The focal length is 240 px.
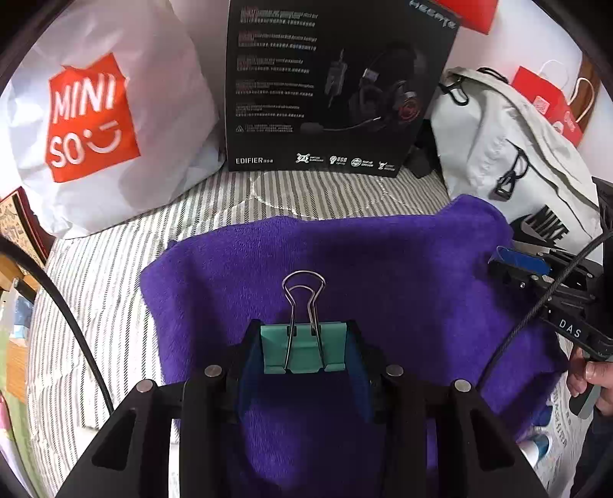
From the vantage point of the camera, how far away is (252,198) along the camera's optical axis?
0.219 m

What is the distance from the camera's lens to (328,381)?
0.437 ft

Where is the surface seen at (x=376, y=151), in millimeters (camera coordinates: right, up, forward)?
(83, 131, 238)

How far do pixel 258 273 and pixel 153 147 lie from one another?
123 millimetres

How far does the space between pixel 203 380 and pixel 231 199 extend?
0.184m

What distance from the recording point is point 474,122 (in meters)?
0.186

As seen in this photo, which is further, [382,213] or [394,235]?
[382,213]

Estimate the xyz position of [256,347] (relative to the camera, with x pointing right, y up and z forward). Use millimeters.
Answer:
(-20, -35, 96)

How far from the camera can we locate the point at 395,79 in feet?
0.524

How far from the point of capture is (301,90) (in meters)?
0.168

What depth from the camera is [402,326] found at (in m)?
0.159

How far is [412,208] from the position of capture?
25.0 centimetres

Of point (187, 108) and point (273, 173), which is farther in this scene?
point (273, 173)

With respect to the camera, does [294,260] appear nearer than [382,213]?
Yes

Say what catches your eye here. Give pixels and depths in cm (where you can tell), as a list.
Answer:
- white MINISO bag [107,126]
- striped sheet [96,307]
- purple towel [383,268]: 18.2 cm
- red paper bag [548,100]
- black headset box [330,84]: 16.5 cm
- teal binder clip [303,351]: 10.6 cm

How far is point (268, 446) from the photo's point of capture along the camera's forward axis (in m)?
0.106

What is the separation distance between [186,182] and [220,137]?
5.9cm

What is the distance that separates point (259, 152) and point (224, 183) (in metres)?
0.048
